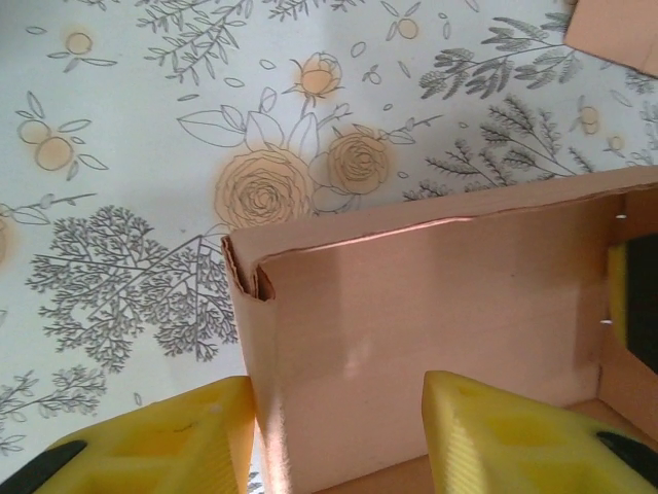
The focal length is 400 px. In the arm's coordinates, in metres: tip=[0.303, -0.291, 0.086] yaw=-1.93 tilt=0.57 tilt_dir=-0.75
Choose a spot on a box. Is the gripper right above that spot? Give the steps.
Box: at (478, 285)
Spot straight below the gripper: (307, 356)
Offset right in the picture ≈ 0.065 m
Offset up in the picture ≈ 0.023 m
Picture right, in the arm's axes = (cos(yaw), sin(yaw)) = (cos(-1.93), sin(-1.93)) = (-0.352, -0.936)
Picture up, in the arm's axes = (-sin(yaw), cos(yaw)) = (0.936, -0.352)
Move = offset right * picture right + offset up * picture up = 0.065 * (-0.352, -0.936) + 0.023 * (0.936, -0.352) = (-0.001, -0.069) m
Goal = tip + move = (0.303, -0.291) + (-0.001, -0.069) = (0.302, -0.360) m
Distance to move = sqrt((-0.001)^2 + (-0.069)^2) = 0.069 m
Lined up (within 0.02 m)? 0.069 >= 0.02, so no
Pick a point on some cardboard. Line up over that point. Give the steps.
Cardboard: at (613, 30)
Spot straight below the gripper: (307, 356)
Offset right in the picture ≈ 0.153 m
Offset up in the picture ≈ 0.145 m
Picture right, in the arm's axes = (cos(yaw), sin(yaw)) = (cos(-1.93), sin(-1.93)) = (-0.352, -0.936)
Picture up, in the arm's axes = (-sin(yaw), cos(yaw)) = (0.936, -0.352)
Move = offset right * picture right + offset up * picture up = 0.153 * (-0.352, -0.936) + 0.145 * (0.936, -0.352) = (0.082, -0.194) m
Goal = tip + move = (0.303, -0.291) + (0.082, -0.194) = (0.385, -0.485) m
Distance to move = sqrt(0.082^2 + (-0.194)^2) = 0.211 m
Lined up before the move (within 0.02 m)? 0.211 >= 0.02, so no
